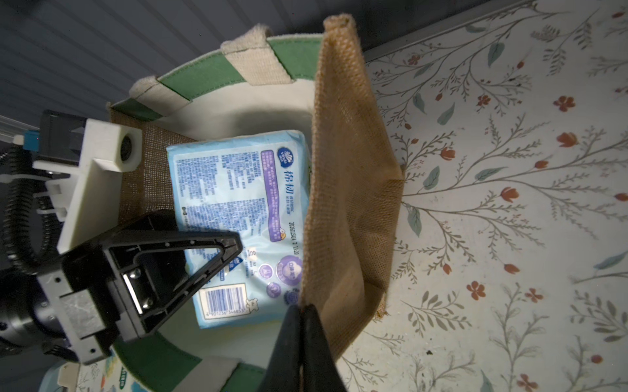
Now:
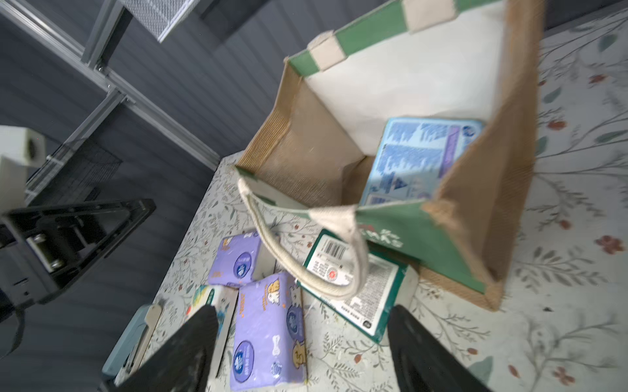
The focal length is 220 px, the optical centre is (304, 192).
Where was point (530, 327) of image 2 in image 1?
[416, 369]
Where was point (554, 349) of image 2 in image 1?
[432, 388]
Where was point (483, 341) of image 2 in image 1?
[382, 383]
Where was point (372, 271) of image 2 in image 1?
hidden
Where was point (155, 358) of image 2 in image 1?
on the gripper
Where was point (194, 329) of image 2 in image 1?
on the gripper
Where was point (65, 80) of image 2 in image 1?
out of view
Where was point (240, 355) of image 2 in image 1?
out of view
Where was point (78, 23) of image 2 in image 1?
out of view
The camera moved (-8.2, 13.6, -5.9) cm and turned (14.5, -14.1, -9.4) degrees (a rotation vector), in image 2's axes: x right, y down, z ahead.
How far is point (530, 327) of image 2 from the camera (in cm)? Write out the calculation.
In image 1: (416, 369)
Lens distortion: small, but non-square pixels can throw off triangulation
Depth ≈ 21.6 cm
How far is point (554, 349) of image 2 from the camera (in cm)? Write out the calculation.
In image 1: (432, 388)
Lens distortion: small, but non-square pixels can throw off triangulation
Depth ≈ 20.2 cm
